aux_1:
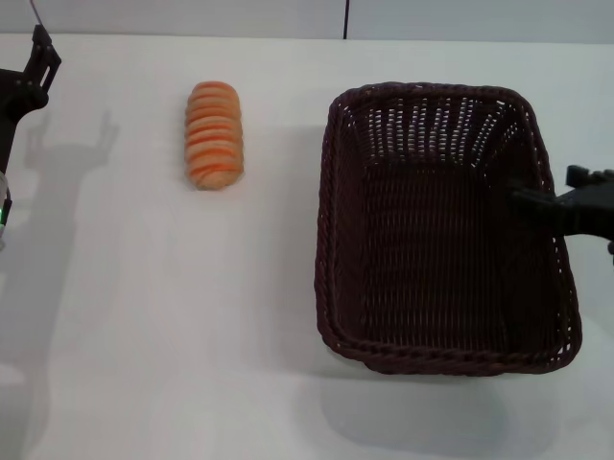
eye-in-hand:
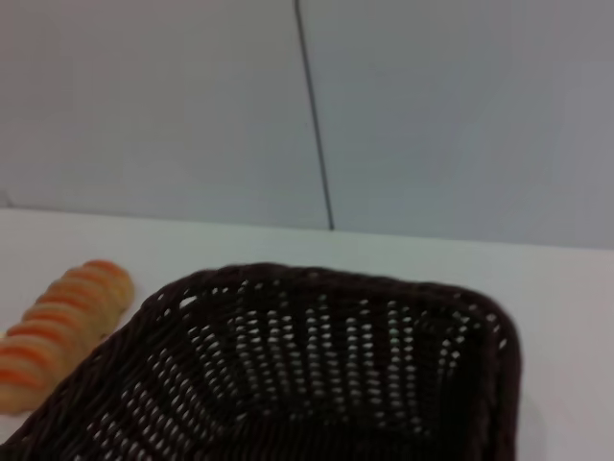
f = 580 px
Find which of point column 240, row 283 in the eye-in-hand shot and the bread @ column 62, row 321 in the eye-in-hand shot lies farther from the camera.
The bread @ column 62, row 321 in the eye-in-hand shot

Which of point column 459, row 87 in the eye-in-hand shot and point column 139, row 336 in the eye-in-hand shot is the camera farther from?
Point column 459, row 87 in the eye-in-hand shot

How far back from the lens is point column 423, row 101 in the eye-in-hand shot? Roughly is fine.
43 cm

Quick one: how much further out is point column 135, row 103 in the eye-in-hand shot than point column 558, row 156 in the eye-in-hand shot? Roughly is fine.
10 cm

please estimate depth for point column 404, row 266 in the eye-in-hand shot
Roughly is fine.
48 cm

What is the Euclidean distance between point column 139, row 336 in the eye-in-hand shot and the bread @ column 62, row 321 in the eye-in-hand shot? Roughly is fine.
11 cm

